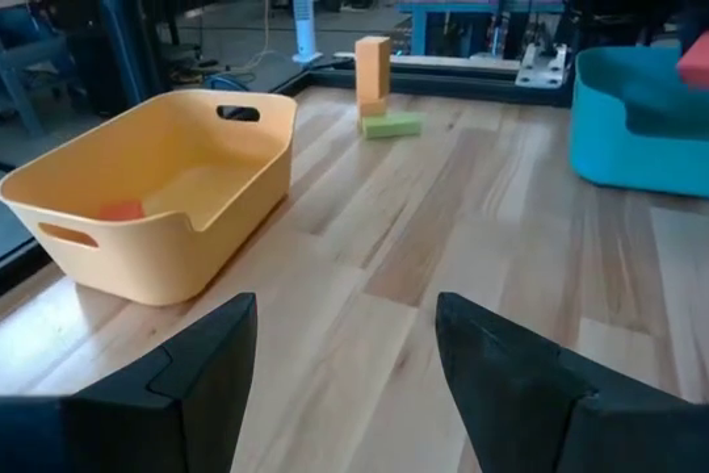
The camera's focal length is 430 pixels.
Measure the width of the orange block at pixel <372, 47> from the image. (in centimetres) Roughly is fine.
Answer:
4
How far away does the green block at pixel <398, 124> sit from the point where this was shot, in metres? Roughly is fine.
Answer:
0.47
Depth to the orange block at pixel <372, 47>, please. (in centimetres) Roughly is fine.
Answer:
45
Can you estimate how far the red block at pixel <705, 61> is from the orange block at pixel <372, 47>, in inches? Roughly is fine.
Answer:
11
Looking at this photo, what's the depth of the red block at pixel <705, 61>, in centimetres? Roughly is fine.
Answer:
29
